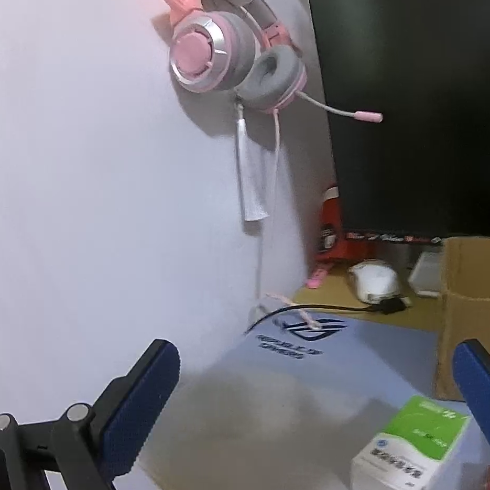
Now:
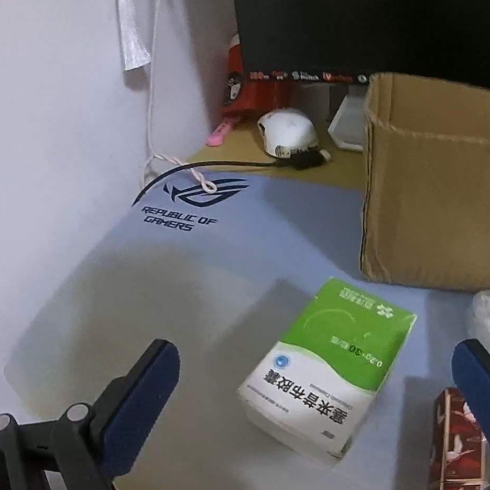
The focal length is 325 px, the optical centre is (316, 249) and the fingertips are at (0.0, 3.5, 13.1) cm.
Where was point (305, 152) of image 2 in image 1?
[391, 299]
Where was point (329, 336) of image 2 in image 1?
[412, 428]
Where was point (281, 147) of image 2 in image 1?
[371, 294]
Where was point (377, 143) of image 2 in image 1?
[447, 307]
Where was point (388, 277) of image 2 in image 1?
[454, 396]
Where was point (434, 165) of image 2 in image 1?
[484, 320]
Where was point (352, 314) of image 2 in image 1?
[428, 415]
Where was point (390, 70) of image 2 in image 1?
[458, 232]
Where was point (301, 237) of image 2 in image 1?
[389, 368]
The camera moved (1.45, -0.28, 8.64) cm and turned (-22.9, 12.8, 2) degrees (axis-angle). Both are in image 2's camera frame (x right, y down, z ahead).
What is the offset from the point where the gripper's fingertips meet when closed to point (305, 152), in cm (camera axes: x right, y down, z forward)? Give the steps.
Same point in image 1: (391, 299)
Lens distortion: too large to triangulate
Estimated depth ≈ 33.7 cm
Right of the camera ≈ -1.1 cm
Down from the camera ≈ -10.3 cm
Offset = (right, down, depth) - fingertips = (-1.1, -10.3, 33.7) - (0.0, 3.5, 13.1) = (-1.1, -13.8, 20.6) cm
Between the fingers? no
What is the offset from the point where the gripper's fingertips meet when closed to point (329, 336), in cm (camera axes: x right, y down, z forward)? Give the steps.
Same point in image 1: (412, 428)
Lens distortion: too large to triangulate
Estimated depth ≈ 13.2 cm
Right of the camera = (x - centre x) * depth / focal length = (329 - 316) * 13.2 / 325 = 0.5 cm
Down from the camera = (y - centre y) * depth / focal length = (336 - 249) * 13.2 / 325 = 3.5 cm
Offset = (right, down, depth) - fingertips = (0.5, 3.5, 13.2) - (0.0, 3.5, 13.1) = (0.5, 0.0, 0.1) cm
Between the fingers? yes
